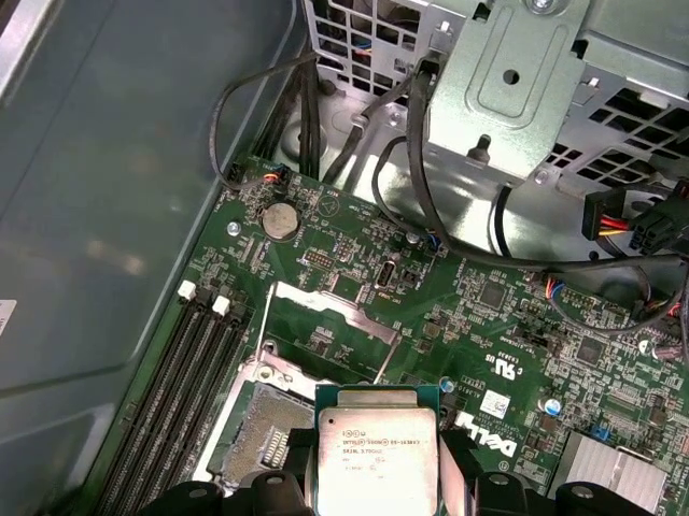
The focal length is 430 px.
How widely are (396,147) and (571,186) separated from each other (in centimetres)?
10.5

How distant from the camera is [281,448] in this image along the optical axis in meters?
0.225

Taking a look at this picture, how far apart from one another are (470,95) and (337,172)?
11.1 cm

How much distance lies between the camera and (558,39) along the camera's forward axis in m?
0.158

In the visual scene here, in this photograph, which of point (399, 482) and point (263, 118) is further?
point (263, 118)

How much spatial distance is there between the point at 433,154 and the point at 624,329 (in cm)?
14.7

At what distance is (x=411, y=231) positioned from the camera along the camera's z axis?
0.235 meters

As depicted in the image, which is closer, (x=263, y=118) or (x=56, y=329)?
(x=56, y=329)

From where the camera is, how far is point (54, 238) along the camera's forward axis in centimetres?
14.2

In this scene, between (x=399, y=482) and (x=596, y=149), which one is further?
(x=596, y=149)

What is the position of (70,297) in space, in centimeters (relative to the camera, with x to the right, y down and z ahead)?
(-10.5, 1.3, 16.2)

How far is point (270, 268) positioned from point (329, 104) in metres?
0.110

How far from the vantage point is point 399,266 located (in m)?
0.235

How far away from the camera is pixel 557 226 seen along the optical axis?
247 mm

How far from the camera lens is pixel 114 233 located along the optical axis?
17.3cm

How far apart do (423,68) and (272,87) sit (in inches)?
4.07

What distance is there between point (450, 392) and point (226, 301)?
0.417ft

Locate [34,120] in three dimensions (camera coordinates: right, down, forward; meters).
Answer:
(-0.084, -0.039, 0.115)

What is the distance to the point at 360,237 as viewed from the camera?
23.8cm

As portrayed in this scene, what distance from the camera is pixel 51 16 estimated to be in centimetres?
10.1

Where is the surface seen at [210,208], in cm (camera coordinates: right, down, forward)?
(-7.5, -3.2, 24.2)
